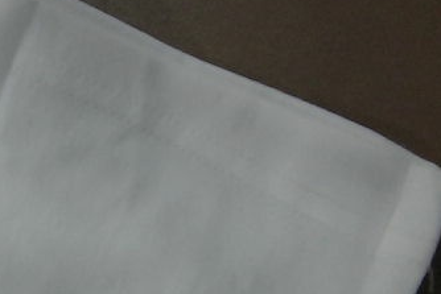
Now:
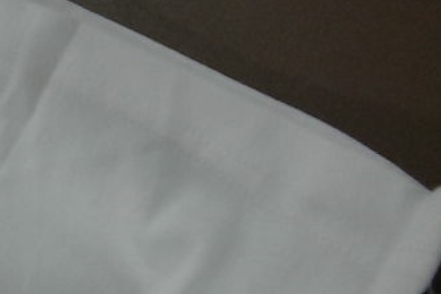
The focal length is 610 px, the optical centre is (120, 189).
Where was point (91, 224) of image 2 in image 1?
[63, 217]
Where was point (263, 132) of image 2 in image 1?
[241, 117]
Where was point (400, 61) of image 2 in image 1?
[388, 37]
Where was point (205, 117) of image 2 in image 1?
[180, 103]
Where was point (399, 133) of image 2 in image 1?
[387, 115]
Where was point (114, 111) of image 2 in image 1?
[85, 98]
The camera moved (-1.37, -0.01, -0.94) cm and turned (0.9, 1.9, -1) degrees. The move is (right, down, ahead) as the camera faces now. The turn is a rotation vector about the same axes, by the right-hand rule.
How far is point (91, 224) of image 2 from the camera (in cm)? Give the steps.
Match in image 1: (63, 217)
Lens distortion: small
Without the rotation = (63, 217) rotated by (-0.9, -1.9, 1) degrees = (42, 226)
Parallax in x = 42 − 91 = -49 px
Pixels from centre = 42 − 120 = -78 px
Depth = (focal length × move right − pixels from centre × move ahead) / parallax = (610 × (-1.37) − (-78) × (-0.94)) / (-49) = (-835.7 − 73.32) / (-49) = -909.02 / (-49) = 18.6 cm
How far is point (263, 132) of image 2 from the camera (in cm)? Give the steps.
Match in image 1: (241, 117)
Lens distortion: small
Without the rotation = (241, 117) rotated by (-0.9, -1.9, 1) degrees = (221, 129)
Parallax in x = 221 − 263 = -42 px
Pixels from centre = 221 − 120 = 101 px
Depth = (focal length × move right − pixels from centre × move ahead) / parallax = (610 × (-1.37) − 101 × (-0.94)) / (-42) = (-835.7 − (-94.94)) / (-42) = -740.76 / (-42) = 17.6 cm
